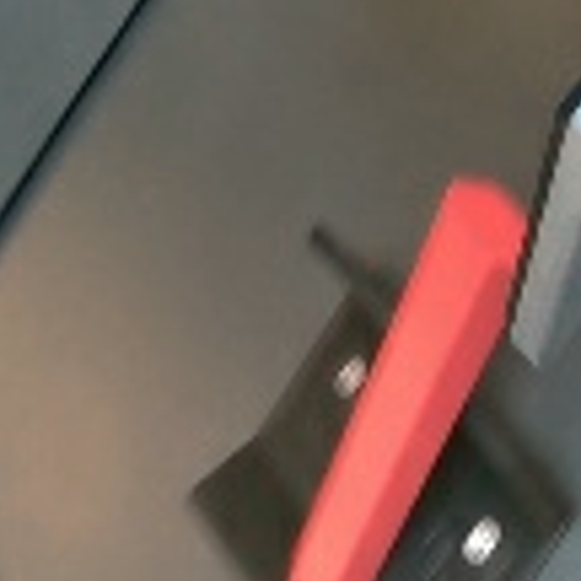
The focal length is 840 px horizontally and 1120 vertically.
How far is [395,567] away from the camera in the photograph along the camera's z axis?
357 mm

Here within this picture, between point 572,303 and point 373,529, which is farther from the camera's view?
point 373,529

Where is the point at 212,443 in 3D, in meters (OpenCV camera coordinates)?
(-0.037, 0.054, 0.401)

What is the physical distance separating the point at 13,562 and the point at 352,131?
236 millimetres

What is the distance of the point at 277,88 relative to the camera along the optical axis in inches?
16.21

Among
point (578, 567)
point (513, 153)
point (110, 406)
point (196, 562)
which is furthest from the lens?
point (110, 406)

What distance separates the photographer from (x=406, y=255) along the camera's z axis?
380 mm

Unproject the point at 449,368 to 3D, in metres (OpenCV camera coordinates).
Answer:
(0.051, 0.019, 0.271)

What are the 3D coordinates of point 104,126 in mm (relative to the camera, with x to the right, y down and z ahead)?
(-98, -65, 444)

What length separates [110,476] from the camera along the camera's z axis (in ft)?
1.371

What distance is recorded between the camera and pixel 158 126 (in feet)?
1.419

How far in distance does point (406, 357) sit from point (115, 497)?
0.636 ft

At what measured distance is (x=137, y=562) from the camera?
407 millimetres

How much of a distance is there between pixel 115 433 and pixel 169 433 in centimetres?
3.0

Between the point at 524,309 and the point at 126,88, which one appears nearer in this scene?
the point at 524,309

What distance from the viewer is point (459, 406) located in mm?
285

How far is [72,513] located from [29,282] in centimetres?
9.5

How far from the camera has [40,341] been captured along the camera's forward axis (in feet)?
1.450

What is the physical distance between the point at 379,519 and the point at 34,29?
262mm

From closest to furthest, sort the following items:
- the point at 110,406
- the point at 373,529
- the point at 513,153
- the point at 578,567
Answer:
the point at 373,529 < the point at 578,567 < the point at 513,153 < the point at 110,406

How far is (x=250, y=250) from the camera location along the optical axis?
0.406m

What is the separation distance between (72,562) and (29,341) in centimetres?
8.9

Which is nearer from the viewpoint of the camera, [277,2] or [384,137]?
[384,137]
